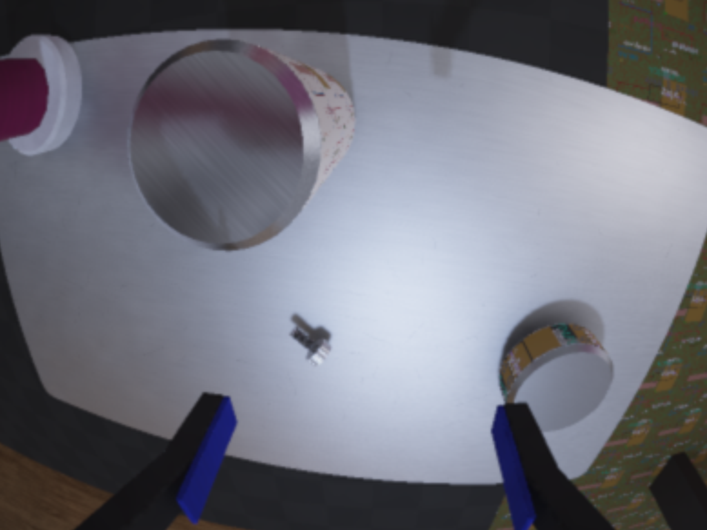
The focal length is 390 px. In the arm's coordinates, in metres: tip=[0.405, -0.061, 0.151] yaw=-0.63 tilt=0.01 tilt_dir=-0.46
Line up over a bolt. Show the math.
Bolt: at (315, 347)
Where the gripper would land: (377, 232)
Gap right in the picture ≈ -0.042 m
Gap up in the picture ≈ -0.079 m
Picture right, in the arm's axes = (cos(yaw), sin(yaw)) = (cos(-0.63), sin(-0.63)) = (0.808, -0.589)
Picture up, in the arm's axes = (-sin(yaw), cos(yaw)) = (0.589, 0.808)
Move = gap right × picture right + gap up × picture up = -0.042 × (0.808, -0.589) + (-0.079) × (0.589, 0.808) = (-0.080, -0.039) m
Goal = tip + move = (0.405, -0.061) + (-0.080, -0.039) = (0.325, -0.100) m
Distance to move = √((-0.080)² + (-0.039)²) = 0.089 m
Lined up before the move (within 0.02 m)? 0.089 ≥ 0.02, so no
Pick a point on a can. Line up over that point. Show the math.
Can: at (235, 142)
Where the gripper would land: (377, 232)
Gap right in the picture ≈ -0.037 m
Gap up in the picture ≈ 0.070 m
Picture right, in the arm's axes = (cos(yaw), sin(yaw)) = (cos(-0.63), sin(-0.63)) = (0.808, -0.589)
Picture up, in the arm's axes = (-sin(yaw), cos(yaw)) = (0.589, 0.808)
Move = gap right × picture right + gap up × picture up = -0.037 × (0.808, -0.589) + 0.070 × (0.589, 0.808) = (0.011, 0.078) m
Goal = tip + move = (0.405, -0.061) + (0.011, 0.078) = (0.416, 0.017) m
Distance to move = √(0.011² + 0.078²) = 0.079 m
Lined up before the move (within 0.02 m)? 0.079 ≥ 0.02, so no
